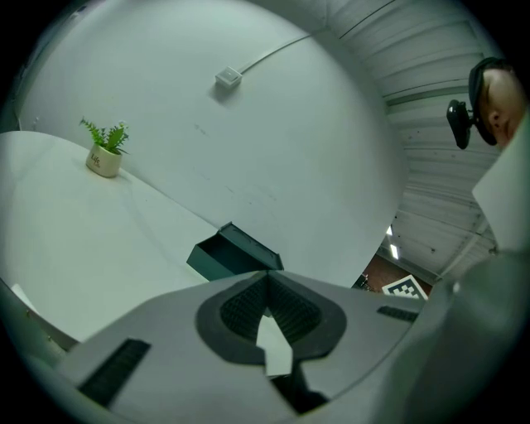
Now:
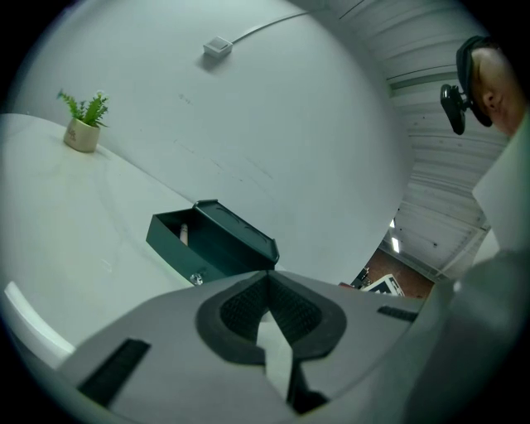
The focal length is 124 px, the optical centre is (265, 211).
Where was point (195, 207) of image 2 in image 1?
[219, 232]
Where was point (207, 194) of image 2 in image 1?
[222, 215]
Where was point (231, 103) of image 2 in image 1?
[241, 134]
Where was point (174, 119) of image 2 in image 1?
[190, 148]
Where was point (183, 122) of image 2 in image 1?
[199, 152]
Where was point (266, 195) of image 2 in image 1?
[271, 215]
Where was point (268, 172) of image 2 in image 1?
[273, 195]
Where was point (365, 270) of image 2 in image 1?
[364, 276]
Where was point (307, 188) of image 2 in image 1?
[306, 207]
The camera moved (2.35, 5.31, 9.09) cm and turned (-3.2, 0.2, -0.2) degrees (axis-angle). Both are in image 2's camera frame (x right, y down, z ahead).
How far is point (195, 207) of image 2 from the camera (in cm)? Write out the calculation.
Same point in image 1: (219, 232)
Lens distortion: too large to triangulate
Depth by eye ~ 27.1 cm
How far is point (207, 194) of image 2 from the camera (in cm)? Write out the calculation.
Same point in image 1: (222, 215)
Lens distortion: small
With the camera's turn undone = (222, 215) rotated by (3.2, -0.2, 0.2) degrees = (222, 208)
Disparity in x = 222 - 207 = 15 px
Pixels from centre = 222 - 265 = -43 px
Depth = (focal length * move right - pixels from centre * move ahead) / disparity = (124 * 2.35 - (-43) * 9.09) / 15 = (291.4 - (-390.87)) / 15 = 682.27 / 15 = 45.5 cm
